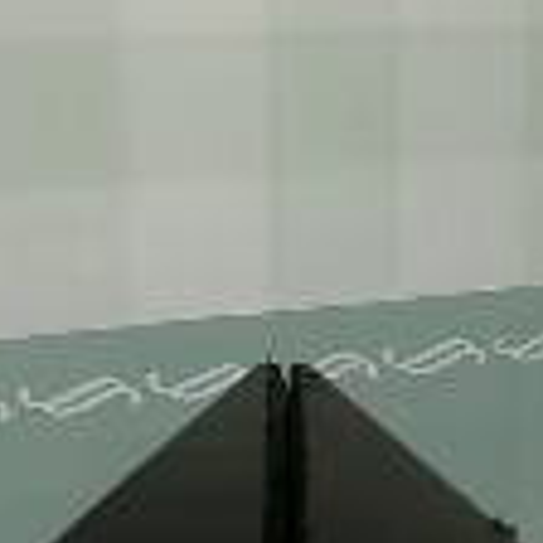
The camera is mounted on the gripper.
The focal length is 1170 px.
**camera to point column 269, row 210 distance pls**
0.321 meters.

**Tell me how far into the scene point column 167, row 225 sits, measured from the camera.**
0.315 meters.

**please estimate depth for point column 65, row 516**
0.324 meters.

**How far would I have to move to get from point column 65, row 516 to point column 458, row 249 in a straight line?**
0.134 meters.

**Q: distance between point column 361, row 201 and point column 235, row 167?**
0.038 meters.

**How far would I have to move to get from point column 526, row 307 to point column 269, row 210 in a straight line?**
0.086 meters.

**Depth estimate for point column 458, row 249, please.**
0.338 meters.

